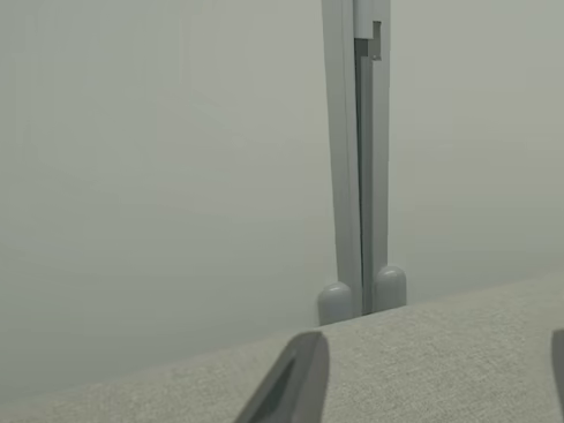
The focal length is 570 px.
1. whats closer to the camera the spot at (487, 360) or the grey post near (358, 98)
spot at (487, 360)
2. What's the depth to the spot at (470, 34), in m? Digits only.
0.594
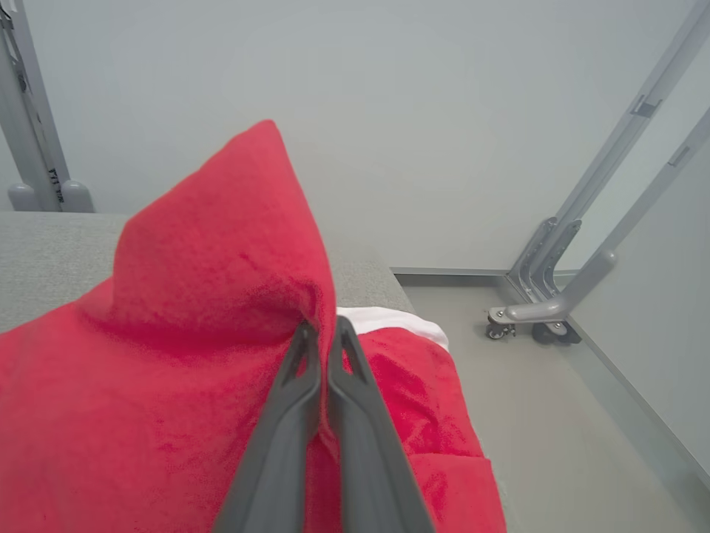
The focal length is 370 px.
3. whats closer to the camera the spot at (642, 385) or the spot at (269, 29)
spot at (269, 29)
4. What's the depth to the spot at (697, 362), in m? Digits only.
0.550
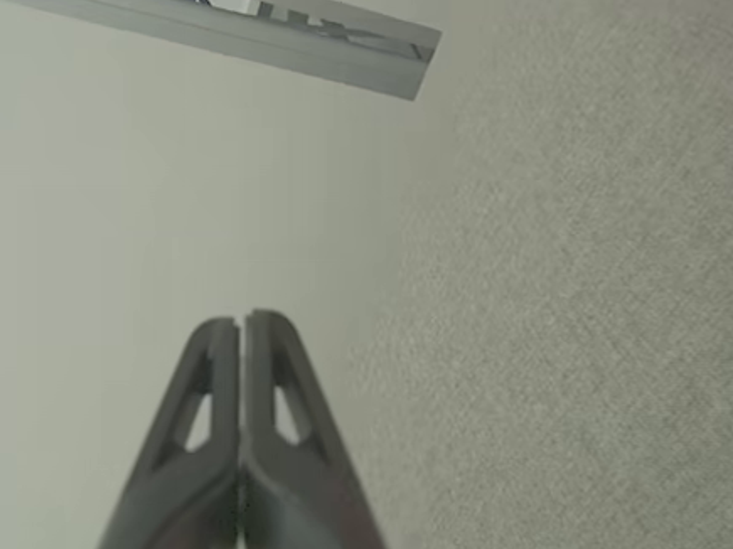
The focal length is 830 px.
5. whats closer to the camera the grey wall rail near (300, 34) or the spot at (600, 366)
spot at (600, 366)
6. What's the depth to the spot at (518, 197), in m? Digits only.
0.310
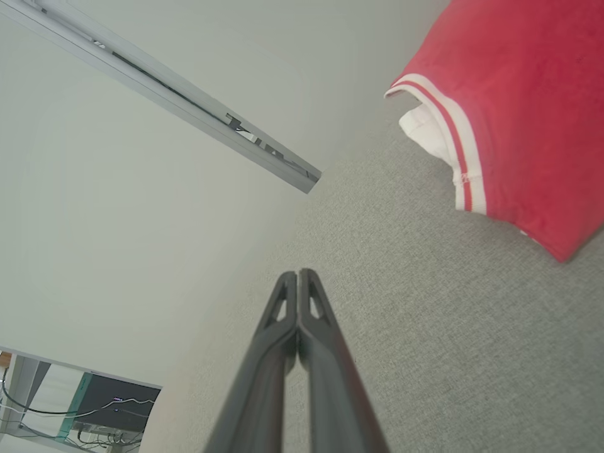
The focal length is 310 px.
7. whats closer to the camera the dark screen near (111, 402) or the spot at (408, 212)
spot at (408, 212)
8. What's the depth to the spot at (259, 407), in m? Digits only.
0.057
